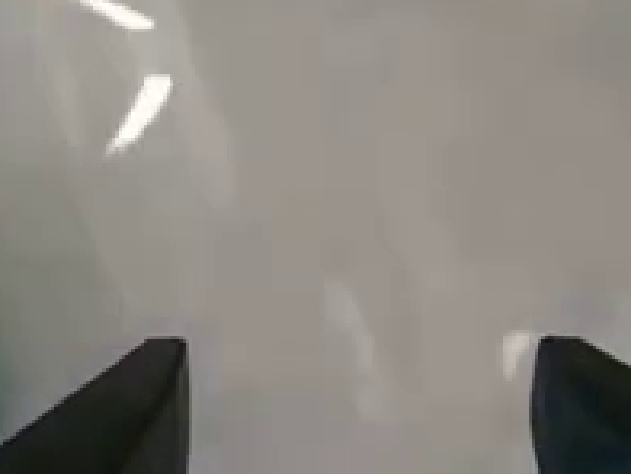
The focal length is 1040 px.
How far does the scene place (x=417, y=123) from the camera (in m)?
0.317

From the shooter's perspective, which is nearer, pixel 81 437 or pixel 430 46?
pixel 81 437

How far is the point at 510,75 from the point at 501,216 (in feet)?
0.146

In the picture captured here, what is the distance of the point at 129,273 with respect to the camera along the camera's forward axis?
0.998 ft

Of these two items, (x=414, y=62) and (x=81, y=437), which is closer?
(x=81, y=437)

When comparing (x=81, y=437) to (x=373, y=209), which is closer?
(x=81, y=437)

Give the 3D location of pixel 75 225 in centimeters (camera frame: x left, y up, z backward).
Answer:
(7.1, 0.3, -30.5)

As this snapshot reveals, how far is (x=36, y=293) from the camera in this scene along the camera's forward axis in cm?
30.2

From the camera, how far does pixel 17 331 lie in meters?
0.299

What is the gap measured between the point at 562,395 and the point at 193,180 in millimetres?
223

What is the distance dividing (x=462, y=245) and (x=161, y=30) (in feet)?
0.369

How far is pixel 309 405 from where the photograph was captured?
302 millimetres

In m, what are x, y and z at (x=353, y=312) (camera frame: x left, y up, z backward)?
(-0.011, -0.022, -0.307)

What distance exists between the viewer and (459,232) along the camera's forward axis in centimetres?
31.3

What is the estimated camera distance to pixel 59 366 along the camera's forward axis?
0.980 feet

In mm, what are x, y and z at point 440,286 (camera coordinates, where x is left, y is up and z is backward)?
(-37, -15, -310)

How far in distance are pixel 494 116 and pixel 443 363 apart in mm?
77

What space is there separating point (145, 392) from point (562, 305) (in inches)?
9.39

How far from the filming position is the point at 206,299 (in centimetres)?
30.5

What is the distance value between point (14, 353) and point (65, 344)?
15mm

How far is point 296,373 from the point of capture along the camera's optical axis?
0.303 metres
